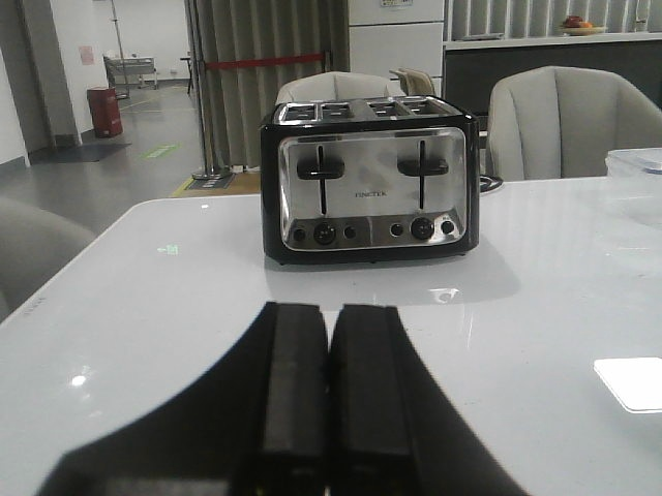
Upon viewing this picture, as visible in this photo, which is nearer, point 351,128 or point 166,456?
point 166,456

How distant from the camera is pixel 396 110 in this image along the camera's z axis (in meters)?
0.672

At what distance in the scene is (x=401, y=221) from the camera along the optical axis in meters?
0.601

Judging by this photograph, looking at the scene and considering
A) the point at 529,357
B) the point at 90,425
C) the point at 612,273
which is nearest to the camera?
the point at 90,425

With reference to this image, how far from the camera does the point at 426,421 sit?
78 millimetres

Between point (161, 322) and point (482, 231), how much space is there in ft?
1.457

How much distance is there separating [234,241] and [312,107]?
219 mm

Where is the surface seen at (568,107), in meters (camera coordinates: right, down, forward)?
(0.641, -0.318, 1.386)

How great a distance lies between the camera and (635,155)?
2.469 ft

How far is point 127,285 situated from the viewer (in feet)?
1.979

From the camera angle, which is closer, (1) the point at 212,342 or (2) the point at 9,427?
(2) the point at 9,427

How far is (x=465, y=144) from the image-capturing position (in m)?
0.572

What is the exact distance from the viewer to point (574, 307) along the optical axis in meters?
0.511

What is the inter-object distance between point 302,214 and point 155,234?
0.287 m

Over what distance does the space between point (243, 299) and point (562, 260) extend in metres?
0.380

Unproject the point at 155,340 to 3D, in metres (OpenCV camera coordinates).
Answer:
(-0.169, 0.111, 0.489)

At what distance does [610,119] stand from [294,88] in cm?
87.2

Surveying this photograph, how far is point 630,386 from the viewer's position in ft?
1.292

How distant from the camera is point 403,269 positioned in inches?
24.08

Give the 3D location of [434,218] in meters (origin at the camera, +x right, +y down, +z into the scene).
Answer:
(0.122, -0.008, 0.602)

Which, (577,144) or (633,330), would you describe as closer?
(633,330)

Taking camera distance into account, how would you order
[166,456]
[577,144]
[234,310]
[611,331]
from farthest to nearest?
[577,144] > [234,310] > [611,331] > [166,456]

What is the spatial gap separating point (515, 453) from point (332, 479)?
1.040 ft
